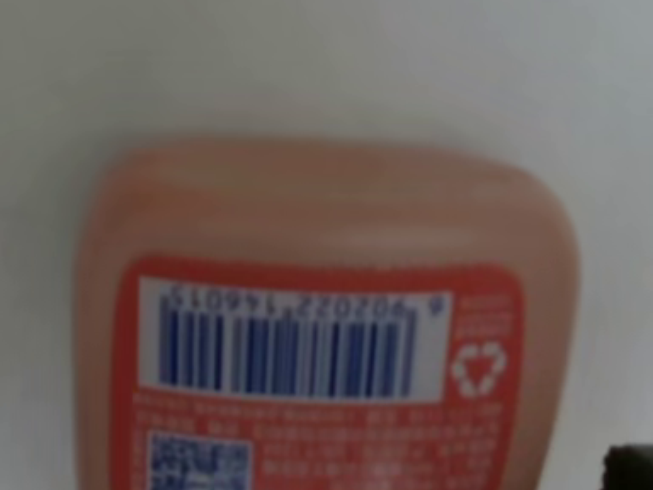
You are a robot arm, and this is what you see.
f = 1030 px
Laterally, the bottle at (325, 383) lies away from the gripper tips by 0.7 centimetres right.
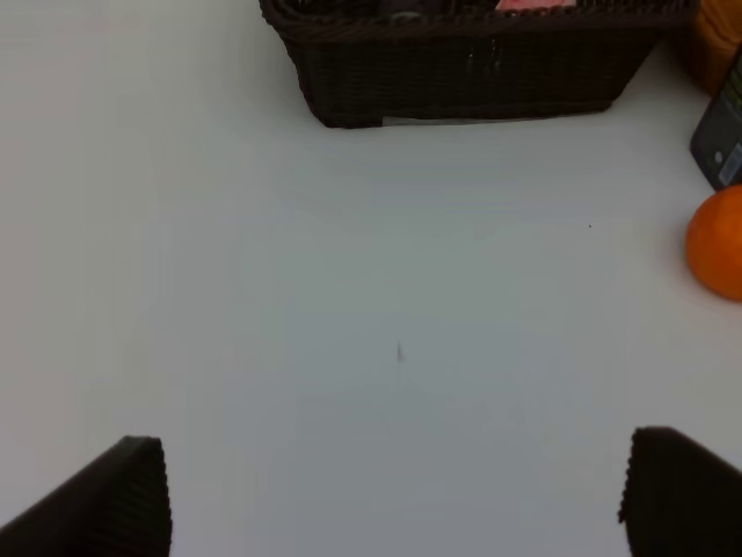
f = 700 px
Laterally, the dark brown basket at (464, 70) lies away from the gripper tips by 6.1 centimetres right.
